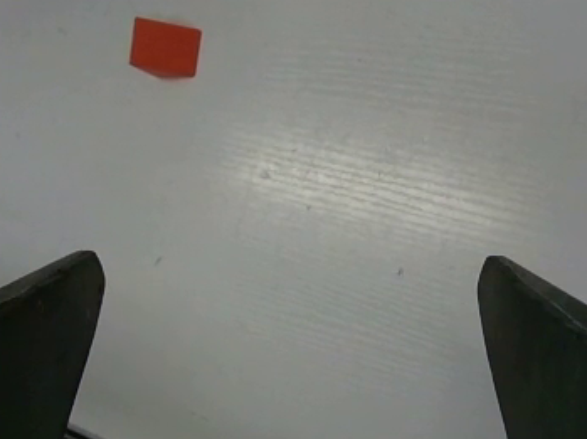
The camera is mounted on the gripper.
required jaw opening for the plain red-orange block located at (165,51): 33 mm
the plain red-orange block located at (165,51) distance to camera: 398 mm
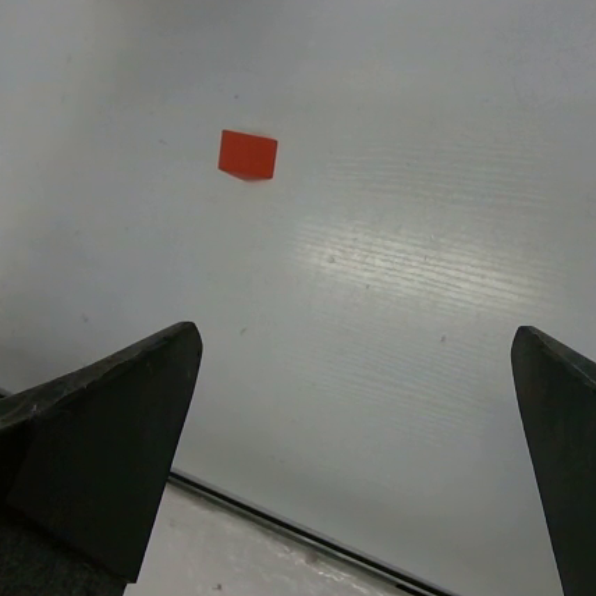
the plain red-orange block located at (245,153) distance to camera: 385 mm
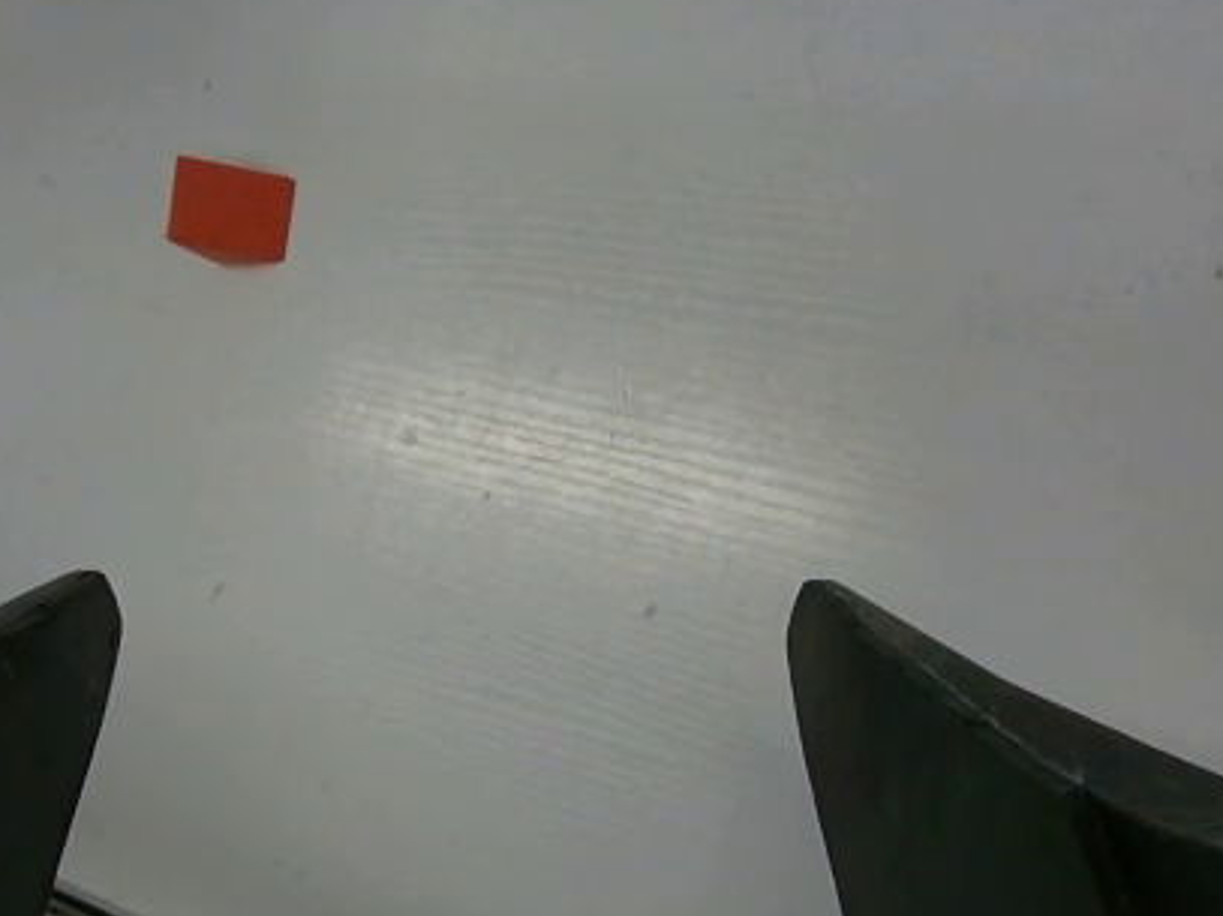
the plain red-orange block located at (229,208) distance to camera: 391 mm
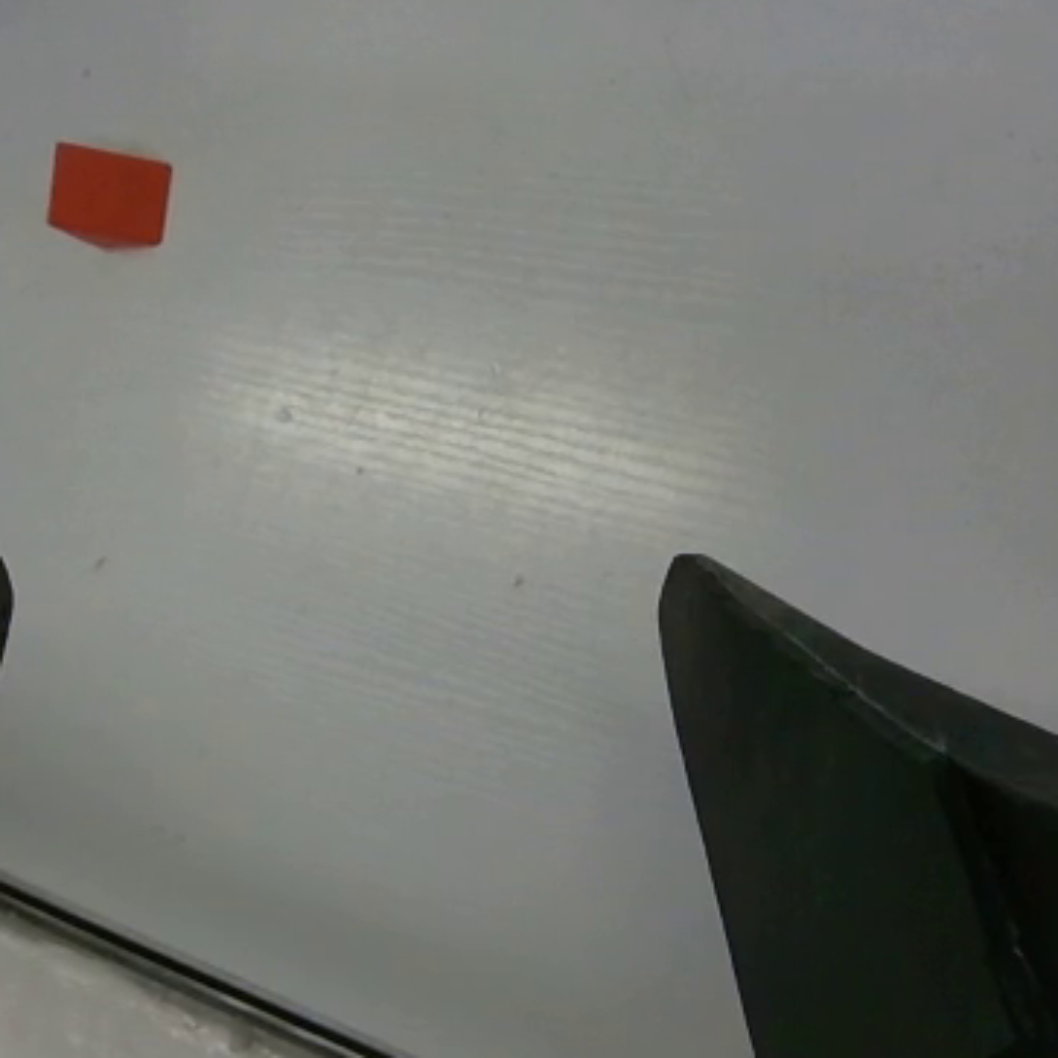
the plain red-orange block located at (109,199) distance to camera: 385 mm
